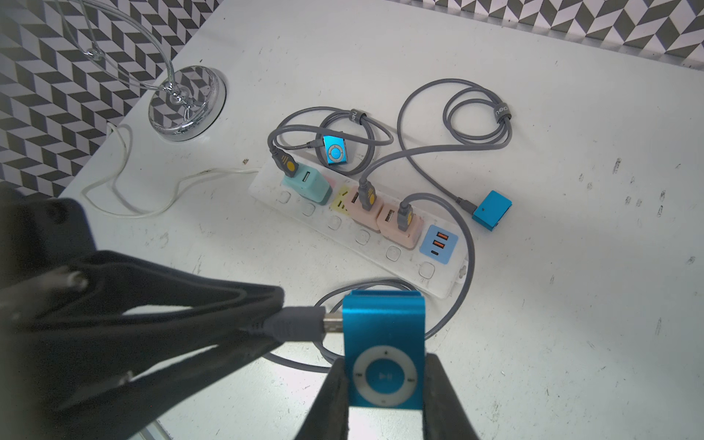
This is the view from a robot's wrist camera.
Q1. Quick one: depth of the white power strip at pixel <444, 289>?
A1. 10.5in

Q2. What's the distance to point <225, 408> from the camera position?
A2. 11.7in

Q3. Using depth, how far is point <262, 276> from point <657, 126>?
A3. 21.6in

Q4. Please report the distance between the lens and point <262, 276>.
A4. 13.5in

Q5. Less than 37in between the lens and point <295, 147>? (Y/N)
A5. Y

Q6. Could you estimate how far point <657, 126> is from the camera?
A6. 11.6in

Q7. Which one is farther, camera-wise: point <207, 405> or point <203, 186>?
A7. point <203, 186>

